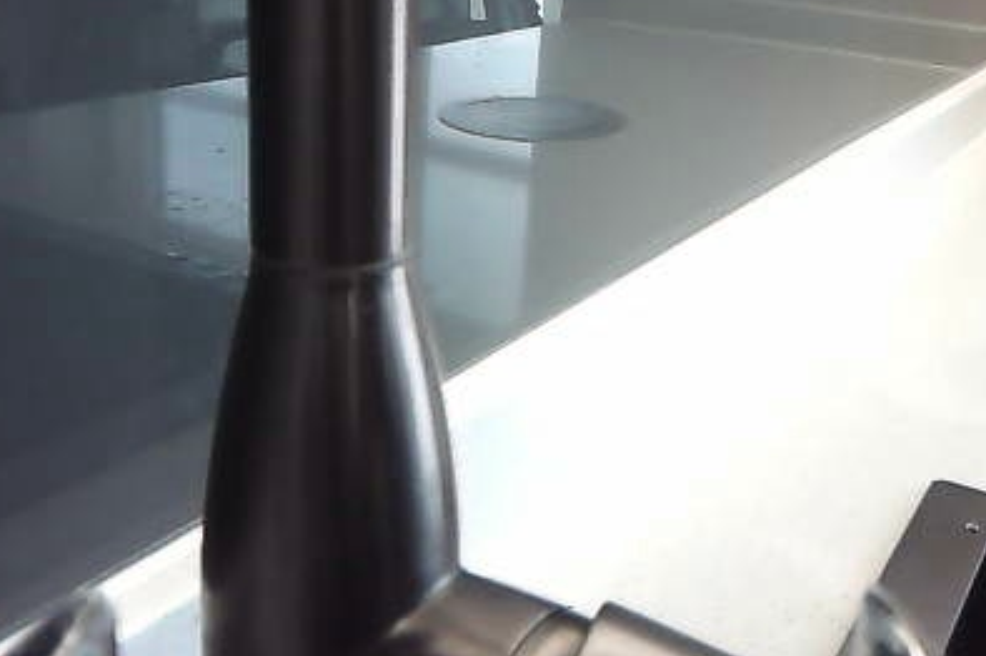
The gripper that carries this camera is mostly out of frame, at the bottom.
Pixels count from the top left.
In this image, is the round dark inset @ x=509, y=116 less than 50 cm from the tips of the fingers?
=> yes
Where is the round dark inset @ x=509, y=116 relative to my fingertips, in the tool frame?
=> left 1.9 cm, down 7.8 cm and forward 26.2 cm
